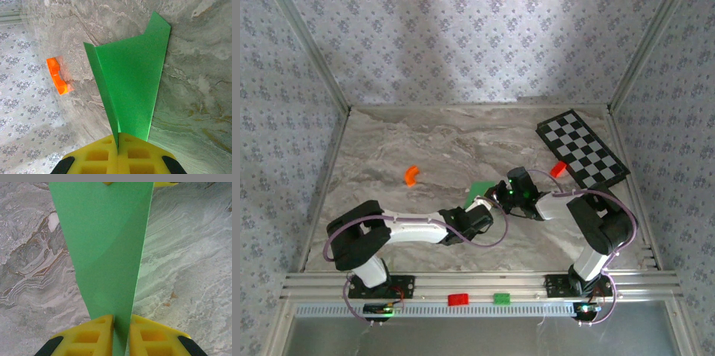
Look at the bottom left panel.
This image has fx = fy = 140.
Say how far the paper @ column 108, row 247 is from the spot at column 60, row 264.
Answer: 2.1 in
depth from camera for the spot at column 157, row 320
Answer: 4.0 in
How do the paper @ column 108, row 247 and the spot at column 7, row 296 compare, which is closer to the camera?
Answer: the paper @ column 108, row 247
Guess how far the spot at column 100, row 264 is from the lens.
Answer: 4.5 in
